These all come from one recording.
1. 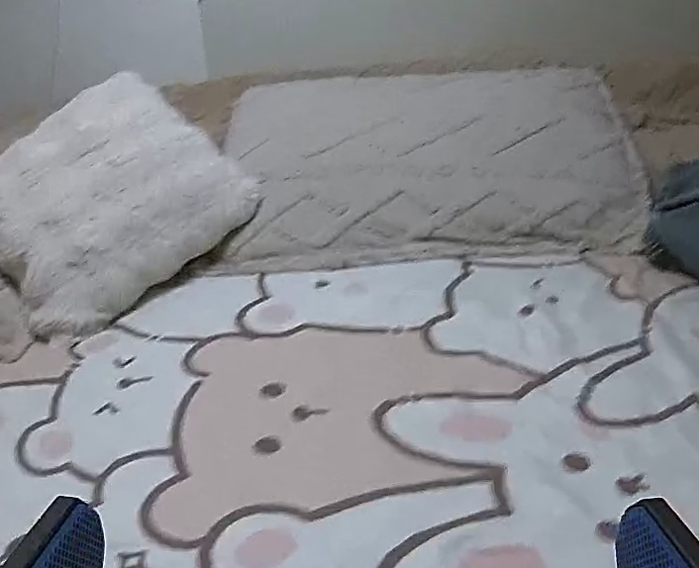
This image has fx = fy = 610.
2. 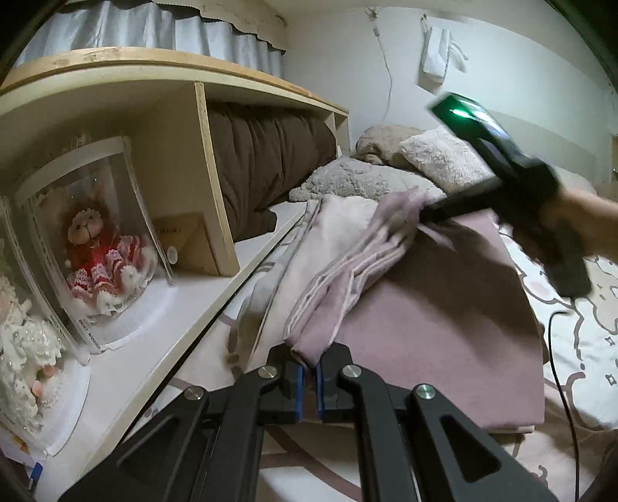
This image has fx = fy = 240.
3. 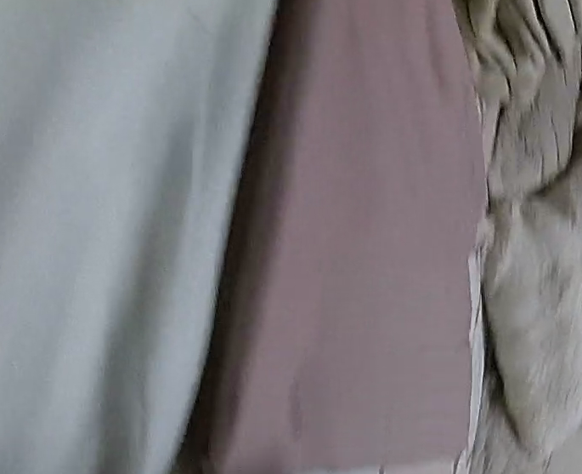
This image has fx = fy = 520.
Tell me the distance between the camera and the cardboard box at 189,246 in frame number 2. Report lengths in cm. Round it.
The distance between the lens and the cardboard box at 189,246 in frame number 2 is 28 cm.

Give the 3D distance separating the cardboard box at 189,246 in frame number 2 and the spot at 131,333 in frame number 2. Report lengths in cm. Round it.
Measured in 3D, the distance from the cardboard box at 189,246 in frame number 2 to the spot at 131,333 in frame number 2 is 13 cm.

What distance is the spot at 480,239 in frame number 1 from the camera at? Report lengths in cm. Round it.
The distance from the camera to the spot at 480,239 in frame number 1 comes out to 85 cm.

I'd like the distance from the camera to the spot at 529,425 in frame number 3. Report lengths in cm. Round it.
From the look of it, the spot at 529,425 in frame number 3 is 63 cm from the camera.

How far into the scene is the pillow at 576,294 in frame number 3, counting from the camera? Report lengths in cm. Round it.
The depth of the pillow at 576,294 in frame number 3 is 59 cm.

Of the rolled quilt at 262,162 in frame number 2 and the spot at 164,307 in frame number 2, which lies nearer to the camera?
Comparing the rolled quilt at 262,162 in frame number 2 with the spot at 164,307 in frame number 2, the nearer to the camera is the spot at 164,307 in frame number 2.

